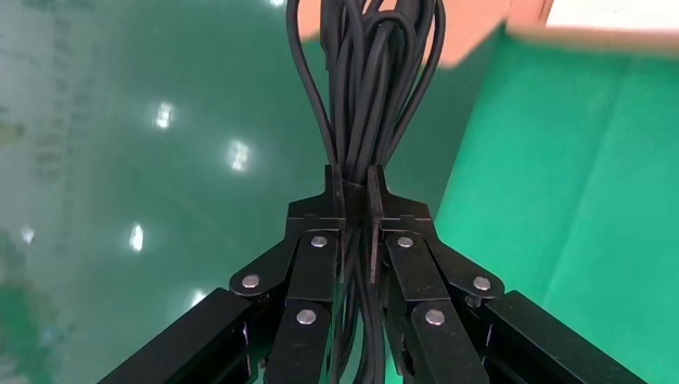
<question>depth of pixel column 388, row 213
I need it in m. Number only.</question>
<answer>0.140</answer>
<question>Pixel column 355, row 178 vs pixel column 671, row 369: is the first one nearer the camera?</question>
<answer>yes</answer>
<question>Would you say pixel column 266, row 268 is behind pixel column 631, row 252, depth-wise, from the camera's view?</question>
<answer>no</answer>
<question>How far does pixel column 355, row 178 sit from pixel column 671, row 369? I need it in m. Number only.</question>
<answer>0.308</answer>
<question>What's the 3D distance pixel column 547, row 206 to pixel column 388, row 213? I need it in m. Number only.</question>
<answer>0.295</answer>
